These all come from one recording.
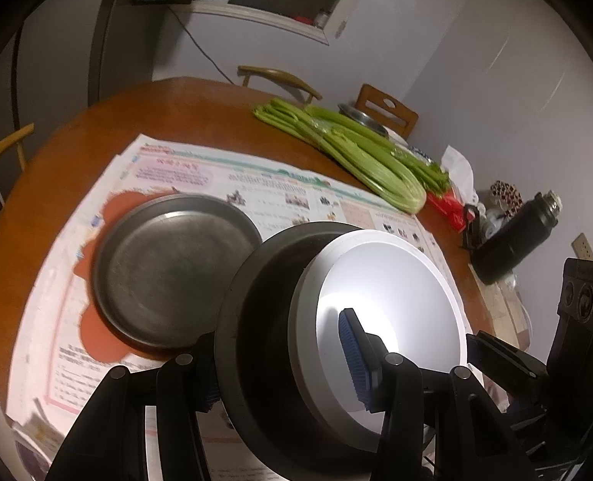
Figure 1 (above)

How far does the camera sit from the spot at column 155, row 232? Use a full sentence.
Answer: From where the picture was taken, the spot at column 155, row 232 is about 18.9 centimeters away.
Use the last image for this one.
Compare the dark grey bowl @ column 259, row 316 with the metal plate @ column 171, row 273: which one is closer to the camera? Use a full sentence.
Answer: Between the metal plate @ column 171, row 273 and the dark grey bowl @ column 259, row 316, the nearer to the camera turns out to be the dark grey bowl.
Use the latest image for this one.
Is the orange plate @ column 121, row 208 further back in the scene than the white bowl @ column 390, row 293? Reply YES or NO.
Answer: YES
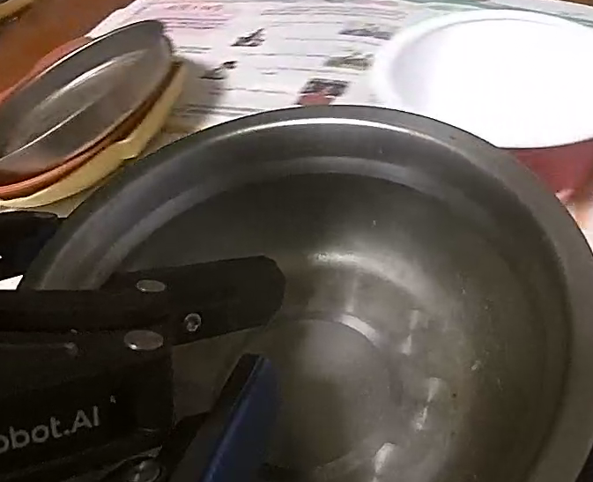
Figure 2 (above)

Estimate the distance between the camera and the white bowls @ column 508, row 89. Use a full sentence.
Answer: Measured from the camera, the white bowls @ column 508, row 89 are 22.6 centimeters away.
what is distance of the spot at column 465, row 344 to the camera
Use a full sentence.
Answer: The spot at column 465, row 344 appears at a camera distance of 13.5 centimeters.
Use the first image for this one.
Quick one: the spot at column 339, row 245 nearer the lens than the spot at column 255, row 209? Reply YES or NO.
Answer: YES
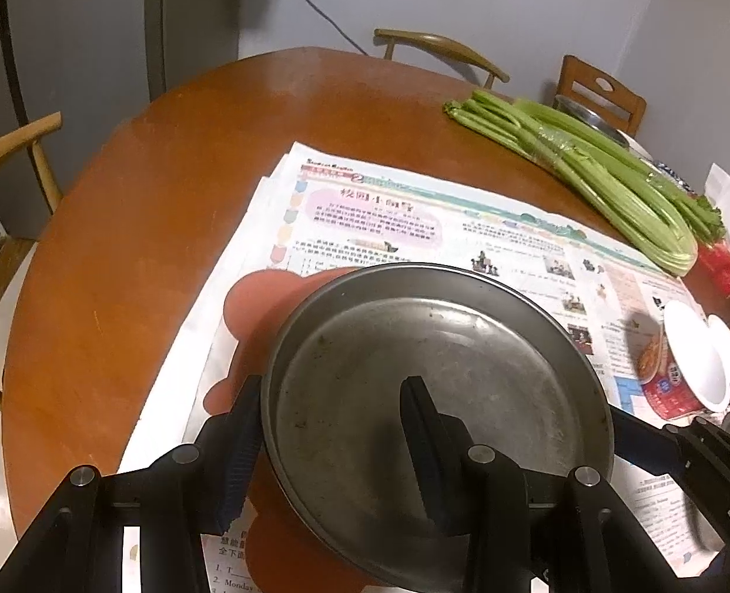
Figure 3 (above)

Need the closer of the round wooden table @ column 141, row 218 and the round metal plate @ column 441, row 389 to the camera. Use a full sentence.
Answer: Depth-wise, of the round wooden table @ column 141, row 218 and the round metal plate @ column 441, row 389, the nearer is the round metal plate.
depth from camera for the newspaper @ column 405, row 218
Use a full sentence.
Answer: The camera is separated from the newspaper @ column 405, row 218 by 28.6 centimeters.
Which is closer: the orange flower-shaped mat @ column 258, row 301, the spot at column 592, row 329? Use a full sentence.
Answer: Comparing the orange flower-shaped mat @ column 258, row 301 and the spot at column 592, row 329, the smaller distance from the camera belongs to the orange flower-shaped mat @ column 258, row 301.
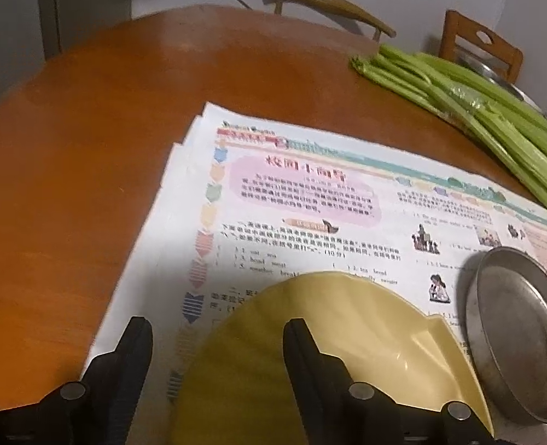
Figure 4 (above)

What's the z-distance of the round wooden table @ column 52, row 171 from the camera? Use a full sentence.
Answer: From the lens, the round wooden table @ column 52, row 171 is about 18.8 centimeters away.
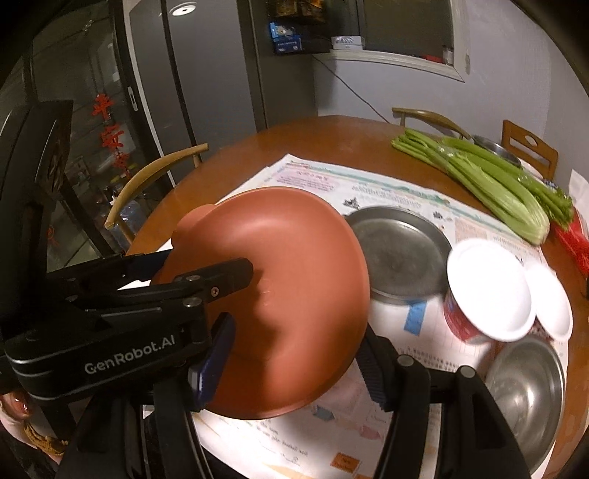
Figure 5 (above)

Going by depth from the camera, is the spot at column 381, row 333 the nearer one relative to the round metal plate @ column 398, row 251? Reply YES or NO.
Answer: YES
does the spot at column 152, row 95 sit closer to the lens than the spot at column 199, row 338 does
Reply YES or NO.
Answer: NO
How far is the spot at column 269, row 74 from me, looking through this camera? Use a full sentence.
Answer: Along the camera's viewing axis, the spot at column 269, row 74 is 77.9 centimeters out.
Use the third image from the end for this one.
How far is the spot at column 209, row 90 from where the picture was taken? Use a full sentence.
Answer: Looking through the camera, the spot at column 209, row 90 is about 37.8 centimeters away.
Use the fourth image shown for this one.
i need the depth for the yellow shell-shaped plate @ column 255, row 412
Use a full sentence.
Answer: The estimated depth of the yellow shell-shaped plate @ column 255, row 412 from the camera is 11.6 centimeters.
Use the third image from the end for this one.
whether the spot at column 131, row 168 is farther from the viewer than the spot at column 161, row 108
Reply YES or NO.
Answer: NO
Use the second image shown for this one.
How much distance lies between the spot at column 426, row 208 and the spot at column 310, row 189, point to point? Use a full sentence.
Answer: The Euclidean distance from the spot at column 426, row 208 to the spot at column 310, row 189 measures 3.6 centimeters.
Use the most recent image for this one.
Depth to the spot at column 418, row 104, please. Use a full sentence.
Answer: The spot at column 418, row 104 appears at a camera distance of 95.2 centimeters.
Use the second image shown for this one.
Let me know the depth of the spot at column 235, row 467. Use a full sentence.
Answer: The spot at column 235, row 467 appears at a camera distance of 9.3 centimeters.
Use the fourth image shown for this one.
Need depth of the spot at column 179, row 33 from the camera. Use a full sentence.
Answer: The camera depth at the spot at column 179, row 33 is 39.6 centimeters.
